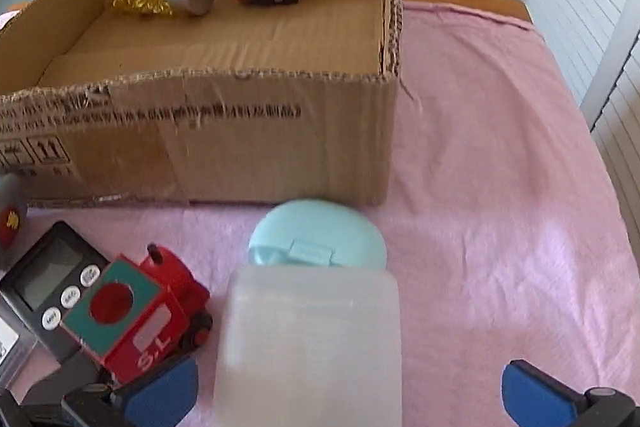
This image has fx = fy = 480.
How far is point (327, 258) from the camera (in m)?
0.19
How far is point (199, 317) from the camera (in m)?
0.18
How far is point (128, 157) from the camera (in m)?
0.20
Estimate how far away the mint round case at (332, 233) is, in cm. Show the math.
Real size ≈ 5.6 cm
Endpoints: (254, 230), (381, 236)
Apparent size = √((381 - 254)² + (236 - 230)²) = 127 px
Depth = focal length · real size / apparent size = 480 · 5.6 / 127 = 21.2 cm
